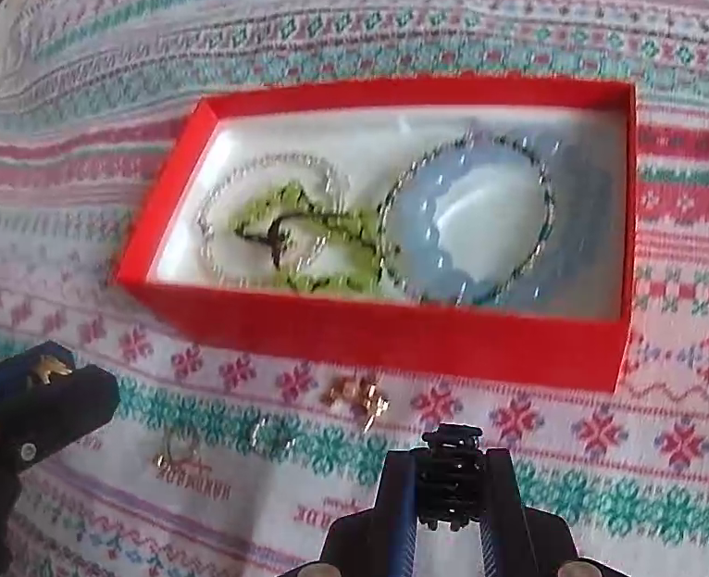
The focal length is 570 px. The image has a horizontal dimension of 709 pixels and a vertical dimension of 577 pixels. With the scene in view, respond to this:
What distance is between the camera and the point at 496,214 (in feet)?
0.595

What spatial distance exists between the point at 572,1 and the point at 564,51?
0.060 m

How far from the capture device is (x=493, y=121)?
19.5 cm

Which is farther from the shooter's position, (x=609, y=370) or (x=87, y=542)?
(x=87, y=542)

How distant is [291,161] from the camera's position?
0.227m

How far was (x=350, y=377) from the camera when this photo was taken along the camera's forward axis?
21.3cm

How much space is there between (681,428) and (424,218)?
0.111m

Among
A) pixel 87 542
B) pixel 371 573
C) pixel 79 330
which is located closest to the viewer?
pixel 371 573

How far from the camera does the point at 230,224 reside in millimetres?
222

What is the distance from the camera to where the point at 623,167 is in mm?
168

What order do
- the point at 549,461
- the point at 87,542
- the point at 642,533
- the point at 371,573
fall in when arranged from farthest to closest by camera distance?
the point at 87,542
the point at 549,461
the point at 642,533
the point at 371,573

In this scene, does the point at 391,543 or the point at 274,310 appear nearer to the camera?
the point at 391,543

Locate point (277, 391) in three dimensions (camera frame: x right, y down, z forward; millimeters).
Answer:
(-31, 40, 221)

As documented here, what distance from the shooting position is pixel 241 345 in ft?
0.757

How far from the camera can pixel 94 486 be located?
220 mm

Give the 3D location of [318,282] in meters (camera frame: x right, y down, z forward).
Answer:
(-0.012, -0.002, 0.190)

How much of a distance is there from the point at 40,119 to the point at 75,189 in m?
0.149

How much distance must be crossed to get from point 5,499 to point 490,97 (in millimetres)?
195

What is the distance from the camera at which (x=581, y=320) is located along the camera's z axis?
0.447 feet

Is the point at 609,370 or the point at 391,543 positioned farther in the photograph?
the point at 609,370

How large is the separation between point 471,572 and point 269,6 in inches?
13.52

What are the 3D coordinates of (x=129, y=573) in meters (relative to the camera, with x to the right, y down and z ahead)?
(-0.097, 0.112, 0.200)

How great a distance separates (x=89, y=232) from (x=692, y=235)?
0.956ft
